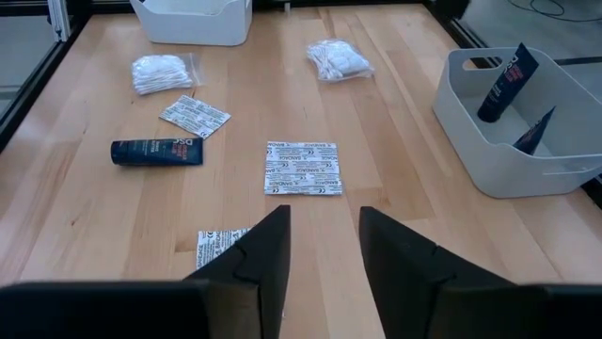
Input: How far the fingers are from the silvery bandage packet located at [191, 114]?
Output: I estimate 0.377 meters.
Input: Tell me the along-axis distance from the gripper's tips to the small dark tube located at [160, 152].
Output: 0.255 meters forward.
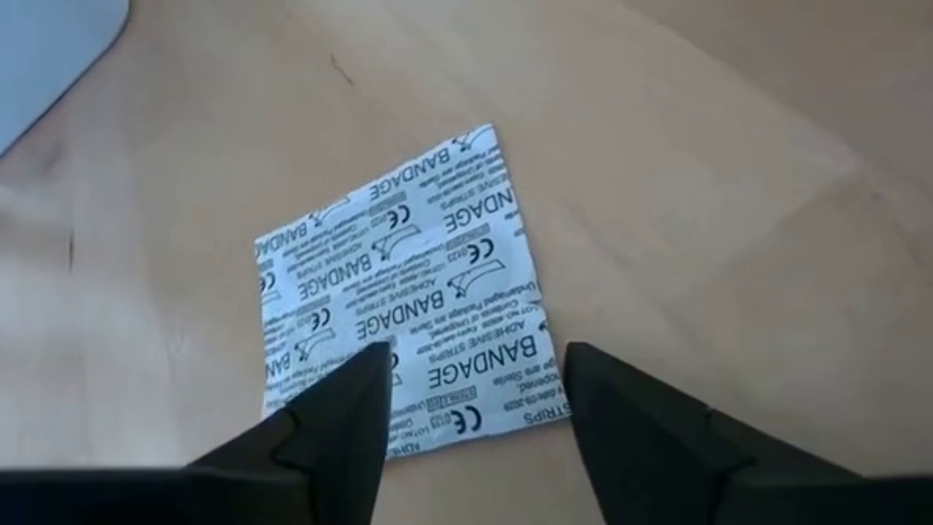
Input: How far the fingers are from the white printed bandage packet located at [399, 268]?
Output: I estimate 0.033 meters.
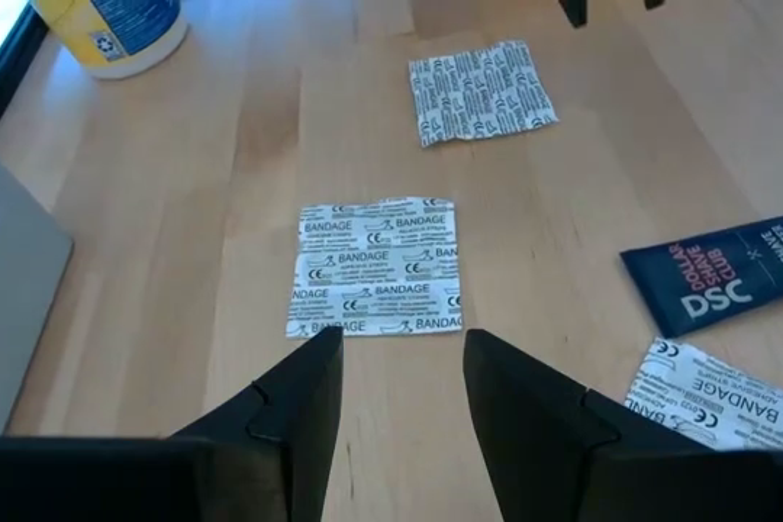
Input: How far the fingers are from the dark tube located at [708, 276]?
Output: I estimate 0.172 meters.
